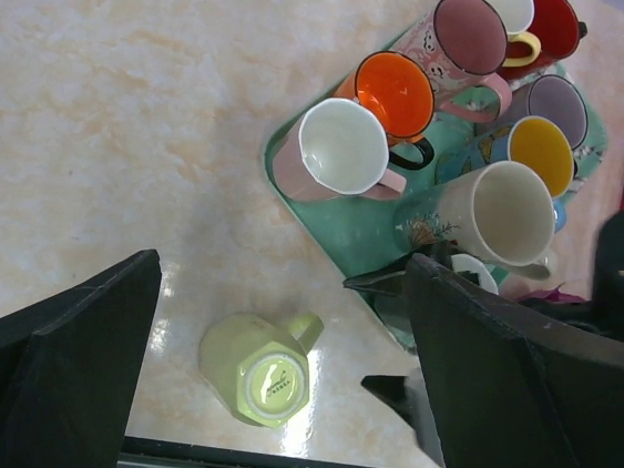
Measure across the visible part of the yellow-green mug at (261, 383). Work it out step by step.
Real span ~ 8.8 cm
Endpoints: (260, 318), (262, 424)
Apparent span = sqrt((262 - 260)**2 + (424 - 318)**2) = 106 px
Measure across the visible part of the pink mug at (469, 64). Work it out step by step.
Real span ~ 12.1 cm
Endpoints: (430, 13), (504, 110)
Apparent span = sqrt((504 - 430)**2 + (110 - 13)**2) = 122 px
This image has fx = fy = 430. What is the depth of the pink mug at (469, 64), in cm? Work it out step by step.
Depth = focal length * real span / apparent span = 430 * 12.1 / 122 = 42.6 cm
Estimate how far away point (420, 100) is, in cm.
43.4
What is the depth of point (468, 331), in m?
0.10
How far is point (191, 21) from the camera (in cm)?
45.9
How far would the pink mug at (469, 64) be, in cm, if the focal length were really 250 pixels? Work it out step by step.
Depth = focal length * real span / apparent span = 250 * 12.1 / 122 = 24.8 cm
